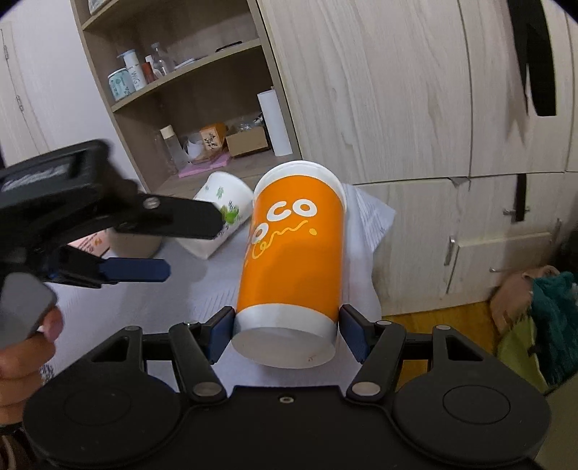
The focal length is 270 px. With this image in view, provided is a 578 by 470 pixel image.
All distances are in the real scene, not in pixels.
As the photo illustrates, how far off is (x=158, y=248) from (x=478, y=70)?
25.36 inches

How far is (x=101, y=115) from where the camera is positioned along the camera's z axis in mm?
756

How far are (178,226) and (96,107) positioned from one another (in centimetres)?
105.8

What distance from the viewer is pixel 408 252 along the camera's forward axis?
0.672 m

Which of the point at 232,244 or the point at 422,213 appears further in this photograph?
the point at 422,213

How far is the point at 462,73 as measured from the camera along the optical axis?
350 millimetres

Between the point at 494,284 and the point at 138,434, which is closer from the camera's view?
the point at 138,434

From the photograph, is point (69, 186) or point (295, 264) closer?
point (69, 186)

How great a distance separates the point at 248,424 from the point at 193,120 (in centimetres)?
98.1

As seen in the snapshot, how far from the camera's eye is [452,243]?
2.051ft

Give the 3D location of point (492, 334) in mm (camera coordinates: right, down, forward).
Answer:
(718, 292, 696)

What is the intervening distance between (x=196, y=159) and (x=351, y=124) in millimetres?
497

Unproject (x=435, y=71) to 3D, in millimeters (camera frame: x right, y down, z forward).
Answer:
(283, -338, 367)

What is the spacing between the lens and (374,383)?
5.8 cm

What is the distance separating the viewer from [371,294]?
0.205 m

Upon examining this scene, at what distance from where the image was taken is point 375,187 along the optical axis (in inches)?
22.14

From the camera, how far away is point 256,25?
16.11 inches
